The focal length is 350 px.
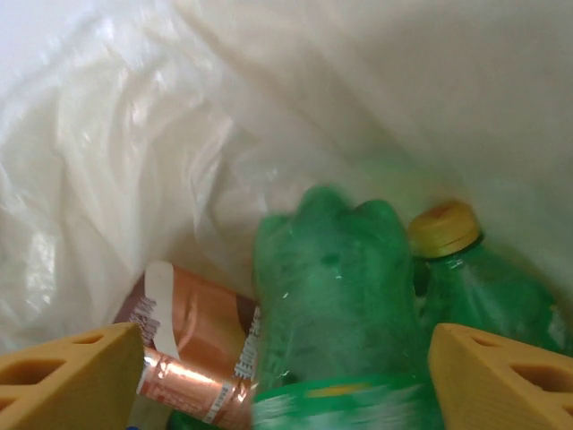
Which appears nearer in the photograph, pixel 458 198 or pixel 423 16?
pixel 423 16

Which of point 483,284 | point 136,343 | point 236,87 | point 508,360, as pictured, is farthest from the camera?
point 483,284

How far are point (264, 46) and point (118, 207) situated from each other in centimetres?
9.2

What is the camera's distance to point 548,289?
0.549 feet

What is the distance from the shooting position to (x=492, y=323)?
15.2 cm

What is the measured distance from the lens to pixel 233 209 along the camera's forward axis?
0.189 m

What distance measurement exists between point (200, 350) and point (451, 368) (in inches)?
3.87

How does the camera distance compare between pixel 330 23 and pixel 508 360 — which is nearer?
pixel 508 360

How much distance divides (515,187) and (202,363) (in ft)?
0.465

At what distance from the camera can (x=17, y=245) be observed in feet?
0.433

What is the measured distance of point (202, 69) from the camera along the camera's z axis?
0.120 m

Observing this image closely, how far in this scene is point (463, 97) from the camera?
0.361 feet

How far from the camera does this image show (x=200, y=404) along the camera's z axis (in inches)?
5.59

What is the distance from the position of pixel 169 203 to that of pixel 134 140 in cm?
3.7

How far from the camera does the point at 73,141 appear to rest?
0.422ft

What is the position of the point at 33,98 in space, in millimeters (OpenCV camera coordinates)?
(-84, -38, 116)

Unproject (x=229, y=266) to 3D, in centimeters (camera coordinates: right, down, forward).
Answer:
(-3.3, 3.2, 21.1)

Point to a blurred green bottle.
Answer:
(336, 287)
